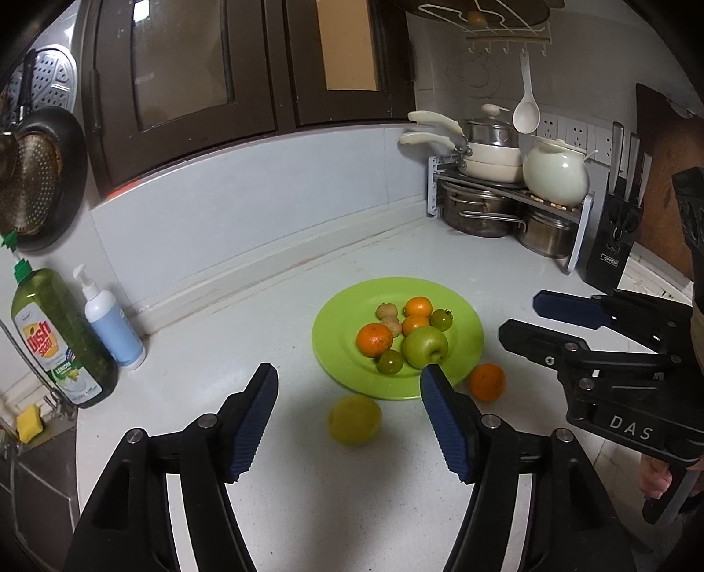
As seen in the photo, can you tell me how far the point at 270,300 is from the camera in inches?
17.48

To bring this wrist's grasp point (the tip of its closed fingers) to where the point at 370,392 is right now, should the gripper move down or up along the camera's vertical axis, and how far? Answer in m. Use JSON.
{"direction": "down", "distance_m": 0.062}

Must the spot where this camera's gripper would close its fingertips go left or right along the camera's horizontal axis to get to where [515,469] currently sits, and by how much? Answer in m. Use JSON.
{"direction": "right", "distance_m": 0.044}

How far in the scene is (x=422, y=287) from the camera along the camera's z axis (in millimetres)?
405

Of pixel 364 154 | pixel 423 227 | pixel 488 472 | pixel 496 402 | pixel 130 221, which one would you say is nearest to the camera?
pixel 488 472

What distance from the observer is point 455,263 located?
0.49m

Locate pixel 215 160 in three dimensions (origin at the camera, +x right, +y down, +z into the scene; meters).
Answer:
(-0.215, -0.222, 0.356)

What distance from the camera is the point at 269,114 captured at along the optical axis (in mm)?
418

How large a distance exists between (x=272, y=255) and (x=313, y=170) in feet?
0.59

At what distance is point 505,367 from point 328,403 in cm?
21.8

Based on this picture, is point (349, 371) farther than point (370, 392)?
Yes

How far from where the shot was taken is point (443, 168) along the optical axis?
60.0 cm

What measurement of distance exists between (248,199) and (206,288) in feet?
0.57

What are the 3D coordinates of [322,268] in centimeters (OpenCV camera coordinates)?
(-5.1, -5.8, 51.2)

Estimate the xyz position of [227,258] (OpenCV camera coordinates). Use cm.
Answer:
(-21.8, -7.2, 44.8)

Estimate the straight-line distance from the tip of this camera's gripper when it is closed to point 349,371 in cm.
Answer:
16.9

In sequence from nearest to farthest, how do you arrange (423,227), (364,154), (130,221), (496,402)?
(496,402)
(130,221)
(364,154)
(423,227)

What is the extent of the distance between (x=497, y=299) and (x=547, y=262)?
0.23 metres

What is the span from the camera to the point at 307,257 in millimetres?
531

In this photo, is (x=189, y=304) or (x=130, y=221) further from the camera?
(x=189, y=304)

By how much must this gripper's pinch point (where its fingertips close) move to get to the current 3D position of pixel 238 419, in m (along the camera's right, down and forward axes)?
(-0.036, 0.004, -0.054)

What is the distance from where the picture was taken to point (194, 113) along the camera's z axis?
1.103 feet

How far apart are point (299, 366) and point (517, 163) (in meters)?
0.60

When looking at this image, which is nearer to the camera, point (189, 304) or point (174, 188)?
point (174, 188)

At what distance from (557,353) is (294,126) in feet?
1.83

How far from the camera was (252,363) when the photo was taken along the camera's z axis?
0.33 meters

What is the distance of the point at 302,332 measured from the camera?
14.78 inches
